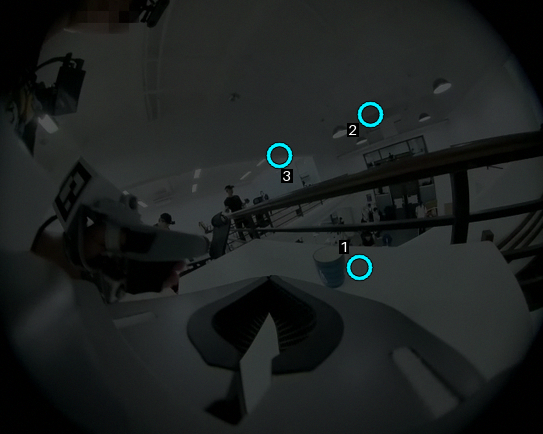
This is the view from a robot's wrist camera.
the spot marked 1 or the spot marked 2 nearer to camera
The spot marked 1.

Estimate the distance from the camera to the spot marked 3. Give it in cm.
Approximately 350 cm.

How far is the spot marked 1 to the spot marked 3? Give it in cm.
Approximately 373 cm.

